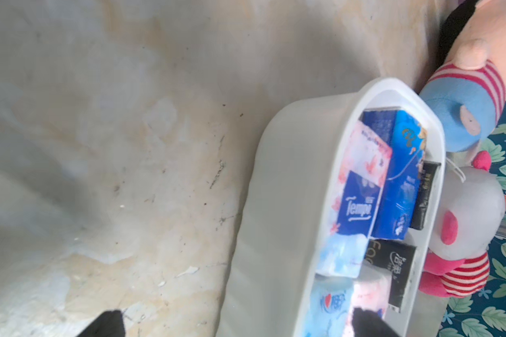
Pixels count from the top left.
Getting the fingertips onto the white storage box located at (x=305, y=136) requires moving 3.0 cm right, 4.2 cm up and 6.3 cm forward.
